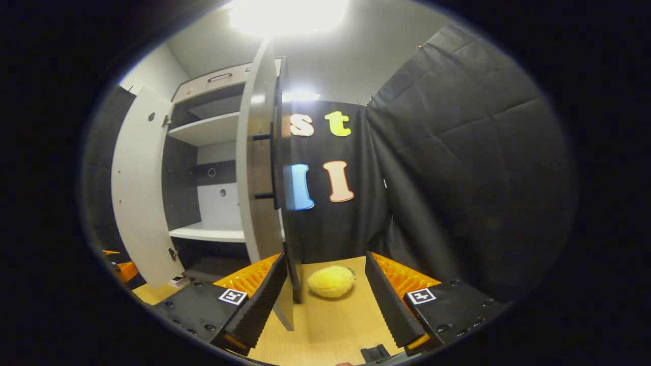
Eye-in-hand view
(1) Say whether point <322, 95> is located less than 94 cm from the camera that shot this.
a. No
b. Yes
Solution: a. No
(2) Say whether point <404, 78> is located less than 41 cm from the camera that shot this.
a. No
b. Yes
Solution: a. No
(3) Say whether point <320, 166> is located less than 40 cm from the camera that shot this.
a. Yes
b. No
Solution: b. No
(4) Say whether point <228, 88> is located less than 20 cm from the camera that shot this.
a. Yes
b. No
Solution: b. No
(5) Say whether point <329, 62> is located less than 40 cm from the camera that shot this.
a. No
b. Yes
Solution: a. No
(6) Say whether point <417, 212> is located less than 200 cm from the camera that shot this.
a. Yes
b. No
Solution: a. Yes
